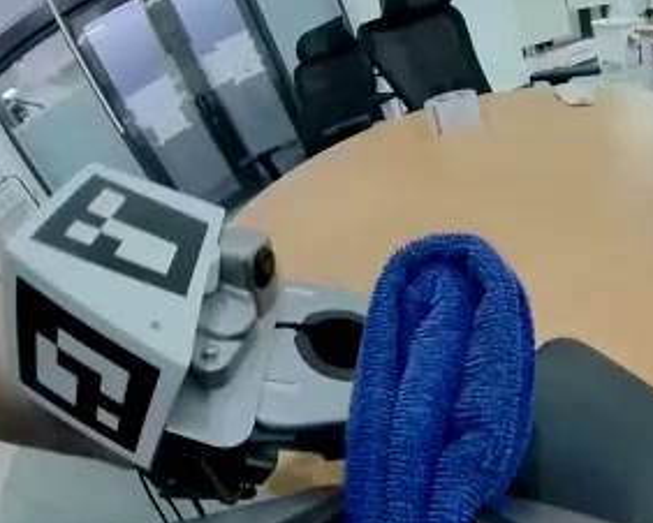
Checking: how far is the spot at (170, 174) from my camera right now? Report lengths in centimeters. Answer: about 357.7 cm
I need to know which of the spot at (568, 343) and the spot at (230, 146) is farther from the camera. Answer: the spot at (230, 146)
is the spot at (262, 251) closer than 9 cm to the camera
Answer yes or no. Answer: no
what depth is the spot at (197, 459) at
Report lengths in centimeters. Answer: about 11.8 cm
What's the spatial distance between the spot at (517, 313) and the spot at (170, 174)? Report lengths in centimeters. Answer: about 396.9 cm
